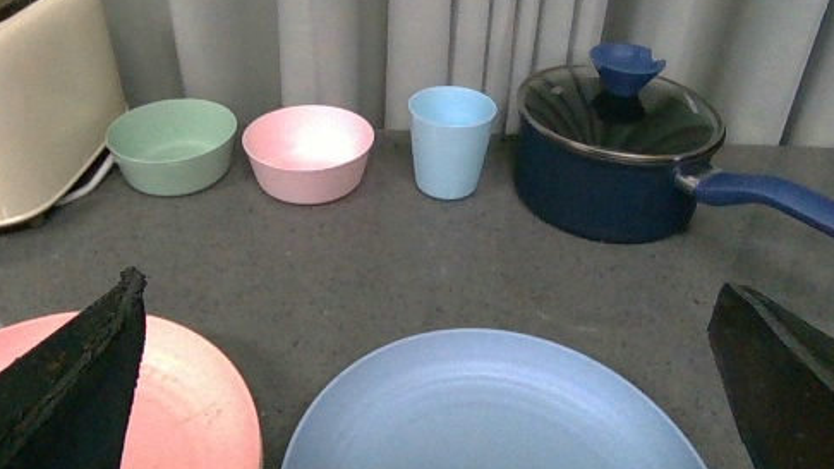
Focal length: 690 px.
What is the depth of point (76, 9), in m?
0.607
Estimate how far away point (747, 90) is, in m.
0.699
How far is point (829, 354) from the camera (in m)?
0.081
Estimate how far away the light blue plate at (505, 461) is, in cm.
37.0
